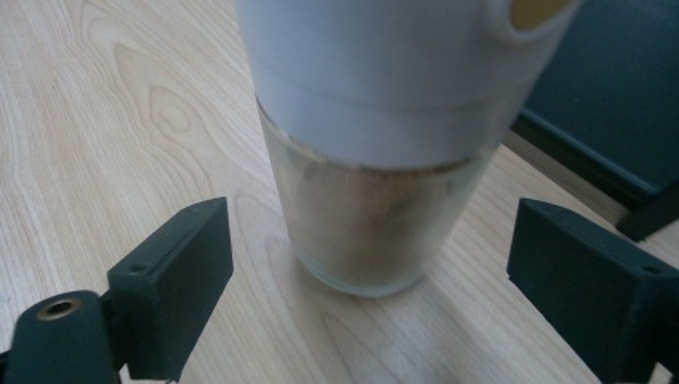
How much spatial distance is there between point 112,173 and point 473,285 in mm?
165

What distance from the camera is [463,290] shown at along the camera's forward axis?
13.0cm

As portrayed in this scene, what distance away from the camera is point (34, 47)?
0.690 feet

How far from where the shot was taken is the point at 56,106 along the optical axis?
183mm

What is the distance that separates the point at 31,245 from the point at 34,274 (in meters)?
0.014

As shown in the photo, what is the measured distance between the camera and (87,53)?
0.677 ft

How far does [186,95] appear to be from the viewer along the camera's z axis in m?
0.186

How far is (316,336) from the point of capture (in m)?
0.122

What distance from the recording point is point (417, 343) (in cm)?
12.1

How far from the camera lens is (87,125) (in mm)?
176

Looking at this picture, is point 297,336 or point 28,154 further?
point 28,154

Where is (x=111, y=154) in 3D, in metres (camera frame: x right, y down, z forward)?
(-0.110, -0.018, 0.167)

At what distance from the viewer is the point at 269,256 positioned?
5.45 inches

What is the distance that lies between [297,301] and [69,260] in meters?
0.094

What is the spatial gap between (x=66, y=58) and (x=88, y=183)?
9.9cm

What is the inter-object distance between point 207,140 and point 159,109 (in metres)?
0.036

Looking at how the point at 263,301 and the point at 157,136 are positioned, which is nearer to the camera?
the point at 263,301

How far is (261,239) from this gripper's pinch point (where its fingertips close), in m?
0.053

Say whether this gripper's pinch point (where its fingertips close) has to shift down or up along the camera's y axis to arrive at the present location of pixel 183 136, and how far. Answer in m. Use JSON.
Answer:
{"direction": "up", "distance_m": 0.034}

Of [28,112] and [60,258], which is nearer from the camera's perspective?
[60,258]

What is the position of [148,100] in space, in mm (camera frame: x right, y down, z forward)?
(-102, -49, 185)

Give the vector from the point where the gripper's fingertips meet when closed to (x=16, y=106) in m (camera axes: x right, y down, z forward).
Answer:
(-0.179, -0.052, 0.070)

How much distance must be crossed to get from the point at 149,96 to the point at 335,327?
155 millimetres

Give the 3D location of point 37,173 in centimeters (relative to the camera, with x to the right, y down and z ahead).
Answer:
(-14.0, -0.8, 16.0)
